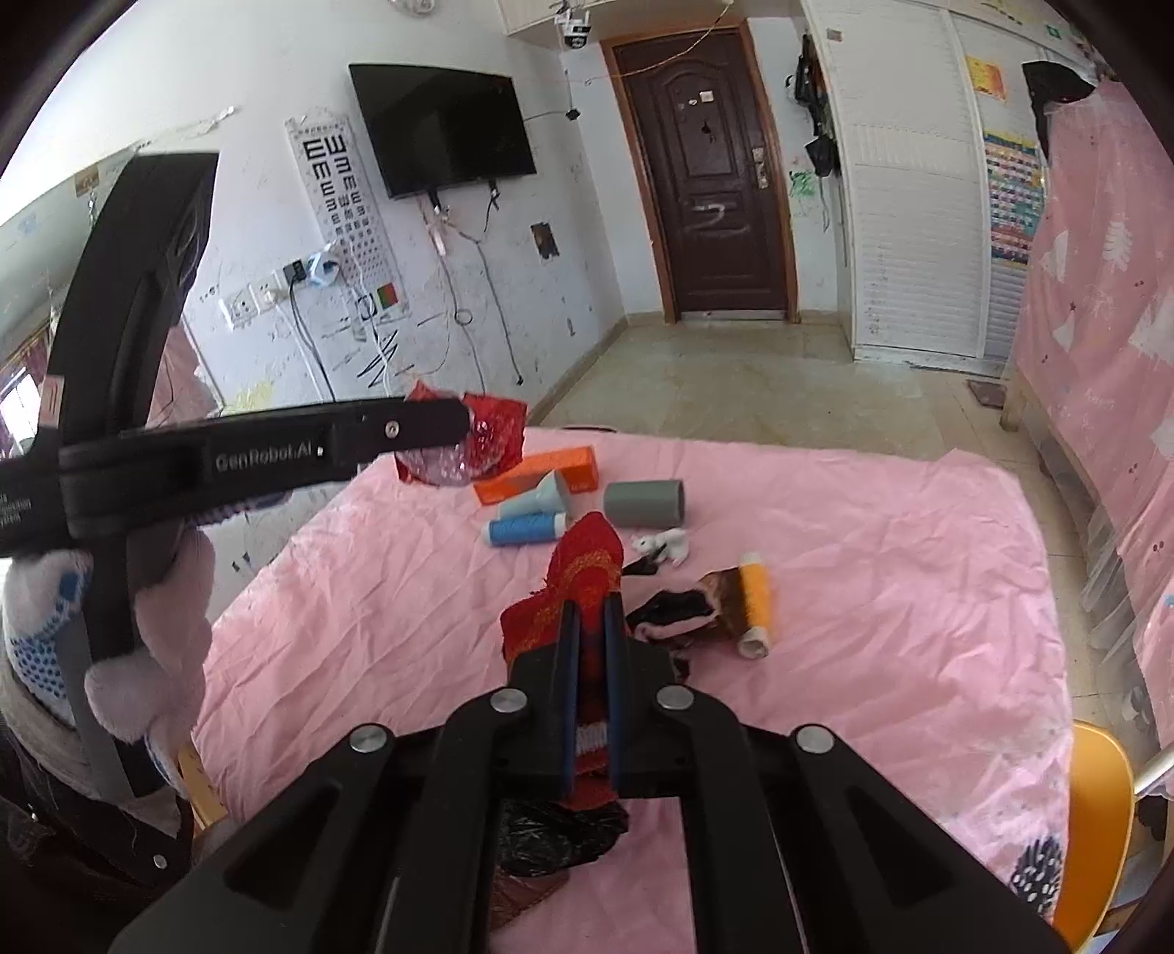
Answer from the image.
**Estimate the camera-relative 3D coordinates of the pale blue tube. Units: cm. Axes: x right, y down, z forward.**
-3.1, 0.2, 29.2

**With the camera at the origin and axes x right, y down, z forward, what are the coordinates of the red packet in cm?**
-3.9, -2.7, 18.3

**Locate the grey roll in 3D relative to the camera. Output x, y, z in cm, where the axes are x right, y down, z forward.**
3.5, 0.2, 26.8

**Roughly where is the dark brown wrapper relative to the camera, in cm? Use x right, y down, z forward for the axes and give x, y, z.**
6.8, 4.6, 20.3

